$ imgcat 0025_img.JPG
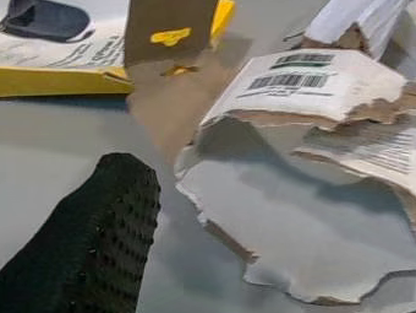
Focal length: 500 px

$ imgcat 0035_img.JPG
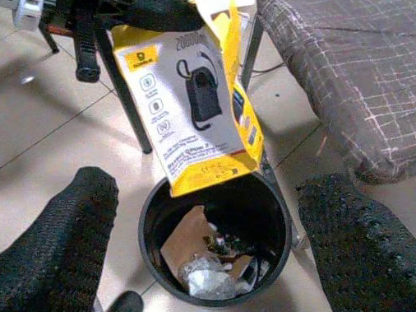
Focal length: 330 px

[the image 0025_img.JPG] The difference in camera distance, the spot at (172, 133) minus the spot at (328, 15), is -0.049 m.
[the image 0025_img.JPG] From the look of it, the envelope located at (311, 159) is 0.171 m from the camera.
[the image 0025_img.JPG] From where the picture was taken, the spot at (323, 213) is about 0.190 m away.
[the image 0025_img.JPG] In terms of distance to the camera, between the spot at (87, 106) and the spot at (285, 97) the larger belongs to the spot at (87, 106).
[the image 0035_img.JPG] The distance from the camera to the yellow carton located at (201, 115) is 0.283 m.
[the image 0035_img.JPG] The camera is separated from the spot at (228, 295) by 0.613 m.
